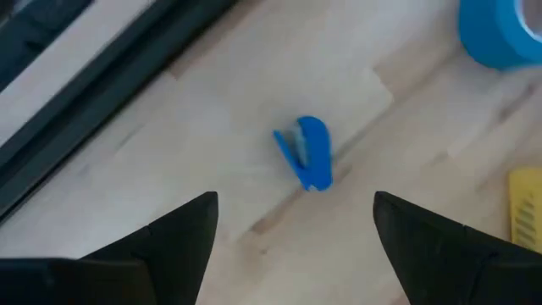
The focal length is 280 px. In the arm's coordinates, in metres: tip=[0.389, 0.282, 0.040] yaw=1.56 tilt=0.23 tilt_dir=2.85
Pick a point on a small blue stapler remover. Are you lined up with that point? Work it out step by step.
Small blue stapler remover: pixel (305, 152)
Going straight down, the gripper lands at: (285, 178)
Gap right in the picture ≈ 0.009 m
Gap up in the picture ≈ 0.016 m
Picture right, in the arm's axes = (cos(yaw), sin(yaw)) = (cos(1.56), sin(1.56)) = (0.011, 1.000)
Picture up, in the arm's axes = (-sin(yaw), cos(yaw)) = (-1.000, 0.011)
Move = gap right × picture right + gap up × picture up = 0.009 × (0.011, 1.000) + 0.016 × (-1.000, 0.011) = (-0.016, 0.009) m
Target = tip + move = (0.389, 0.282) + (-0.016, 0.009) = (0.373, 0.291) m
Length of the move = √((-0.016)² + 0.009²) = 0.018 m
Lined up (within 0.02 m)? 0.018 < 0.02, so yes
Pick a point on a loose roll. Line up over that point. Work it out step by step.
Loose roll: pixel (501, 35)
Going straight down, the gripper lands at: (285, 178)
Gap right in the picture ≈ 0.103 m
Gap up in the picture ≈ 0.074 m
Picture right, in the arm's axes = (cos(yaw), sin(yaw)) = (cos(1.56), sin(1.56)) = (0.011, 1.000)
Picture up, in the arm's axes = (-sin(yaw), cos(yaw)) = (-1.000, 0.011)
Move = gap right × picture right + gap up × picture up = 0.103 × (0.011, 1.000) + 0.074 × (-1.000, 0.011) = (-0.073, 0.104) m
Target = tip + move = (0.389, 0.282) + (-0.073, 0.104) = (0.316, 0.386) m
Length of the move = √((-0.073)² + 0.104²) = 0.127 m
Lined up to begin with (within 0.02 m)? 0.127 ≥ 0.02, so no
